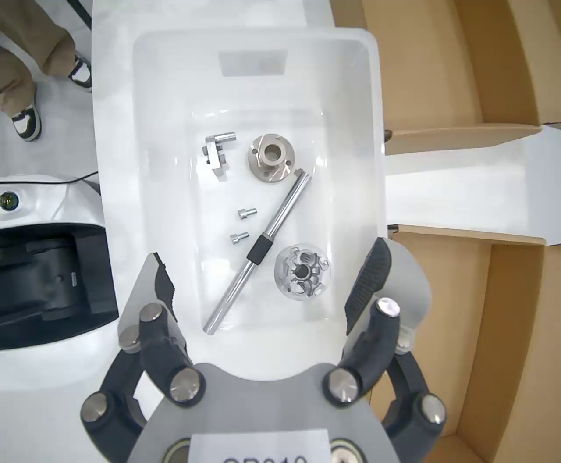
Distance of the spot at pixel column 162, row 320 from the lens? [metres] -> Roughly 0.076 metres from the viewpoint.
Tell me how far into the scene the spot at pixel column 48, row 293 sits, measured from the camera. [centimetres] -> Depth: 52.9 centimetres.
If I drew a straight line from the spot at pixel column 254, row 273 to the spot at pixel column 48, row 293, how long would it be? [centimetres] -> Best guess: 65.2 centimetres.
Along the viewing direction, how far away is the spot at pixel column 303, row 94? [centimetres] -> Roughly 23.7 centimetres.
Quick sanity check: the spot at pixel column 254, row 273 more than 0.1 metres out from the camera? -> yes
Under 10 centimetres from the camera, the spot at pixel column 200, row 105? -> no
